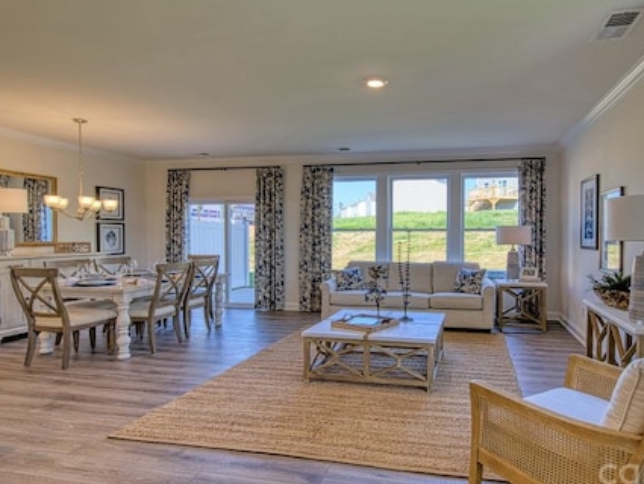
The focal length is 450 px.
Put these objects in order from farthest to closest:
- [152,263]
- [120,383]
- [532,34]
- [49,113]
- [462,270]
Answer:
[152,263]
[462,270]
[49,113]
[120,383]
[532,34]

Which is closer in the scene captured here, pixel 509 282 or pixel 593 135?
pixel 593 135

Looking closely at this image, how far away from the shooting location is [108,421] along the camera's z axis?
3214 millimetres

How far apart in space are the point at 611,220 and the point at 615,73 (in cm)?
162

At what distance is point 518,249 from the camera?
20.9ft

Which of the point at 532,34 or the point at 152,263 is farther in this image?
the point at 152,263

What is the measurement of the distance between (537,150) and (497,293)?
7.31ft

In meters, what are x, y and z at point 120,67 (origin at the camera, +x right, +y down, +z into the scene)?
(-1.48, -1.31, 3.61)

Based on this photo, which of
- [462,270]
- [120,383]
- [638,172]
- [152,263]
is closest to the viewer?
[638,172]

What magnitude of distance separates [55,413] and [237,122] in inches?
129

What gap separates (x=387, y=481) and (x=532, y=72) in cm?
305

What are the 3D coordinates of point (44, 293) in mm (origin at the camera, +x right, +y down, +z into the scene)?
(-2672, 505, 4820)

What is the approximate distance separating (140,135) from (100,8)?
363 centimetres

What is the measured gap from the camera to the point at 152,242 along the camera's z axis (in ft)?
27.6

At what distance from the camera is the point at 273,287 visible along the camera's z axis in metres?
7.57

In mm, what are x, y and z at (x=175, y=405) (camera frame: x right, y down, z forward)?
(-1033, 1181, 3416)

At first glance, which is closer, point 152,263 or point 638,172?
point 638,172

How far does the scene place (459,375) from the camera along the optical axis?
3.85 meters

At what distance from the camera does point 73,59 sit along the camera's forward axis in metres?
3.50

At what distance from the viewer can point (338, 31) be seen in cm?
280

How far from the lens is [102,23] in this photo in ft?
9.43

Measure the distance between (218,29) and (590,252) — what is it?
424 centimetres

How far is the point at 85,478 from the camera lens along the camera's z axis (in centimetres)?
249
